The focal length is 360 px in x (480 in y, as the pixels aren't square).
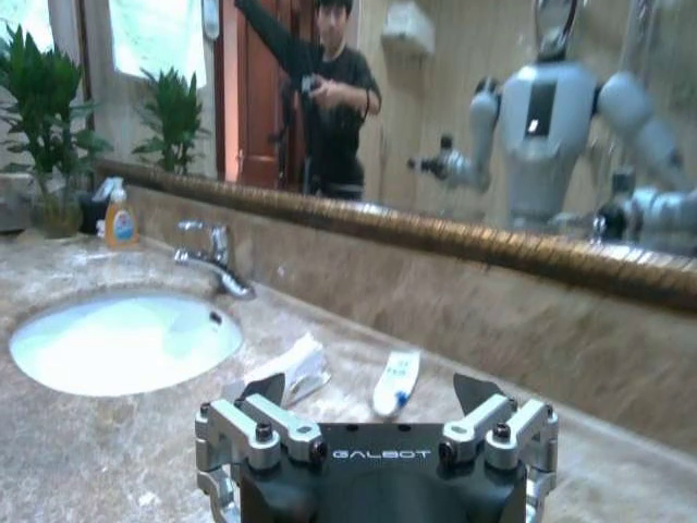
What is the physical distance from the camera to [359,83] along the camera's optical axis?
6.018 ft

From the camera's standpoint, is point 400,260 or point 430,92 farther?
point 430,92

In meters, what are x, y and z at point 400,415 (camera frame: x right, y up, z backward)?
(0.062, -0.143, -0.466)

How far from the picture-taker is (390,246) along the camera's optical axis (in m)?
0.634

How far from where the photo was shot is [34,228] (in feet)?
3.713

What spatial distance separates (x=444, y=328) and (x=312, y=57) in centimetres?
162.6

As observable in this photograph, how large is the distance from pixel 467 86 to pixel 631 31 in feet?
3.405

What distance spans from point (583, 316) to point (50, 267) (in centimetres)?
114.0

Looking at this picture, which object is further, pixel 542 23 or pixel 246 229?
pixel 542 23

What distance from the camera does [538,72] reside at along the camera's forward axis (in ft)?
3.881

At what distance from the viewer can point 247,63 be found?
2.628 metres

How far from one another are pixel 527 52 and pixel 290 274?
98.84 inches

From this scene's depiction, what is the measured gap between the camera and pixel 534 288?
500 millimetres

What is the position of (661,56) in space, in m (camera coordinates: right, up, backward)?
(1.969, 1.029, -2.255)

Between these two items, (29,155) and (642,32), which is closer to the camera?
(29,155)

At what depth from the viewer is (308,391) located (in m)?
0.489

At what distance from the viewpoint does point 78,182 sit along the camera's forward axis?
3.920ft

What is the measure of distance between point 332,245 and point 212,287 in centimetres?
31.1

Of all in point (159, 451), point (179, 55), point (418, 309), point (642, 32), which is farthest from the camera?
point (642, 32)

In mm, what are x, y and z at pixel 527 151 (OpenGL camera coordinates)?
(583, 297, -1179)

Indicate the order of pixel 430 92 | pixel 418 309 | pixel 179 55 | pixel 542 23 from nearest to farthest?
pixel 418 309 < pixel 542 23 < pixel 179 55 < pixel 430 92

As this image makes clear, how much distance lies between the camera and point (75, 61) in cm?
130.9

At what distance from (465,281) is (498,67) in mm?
2537
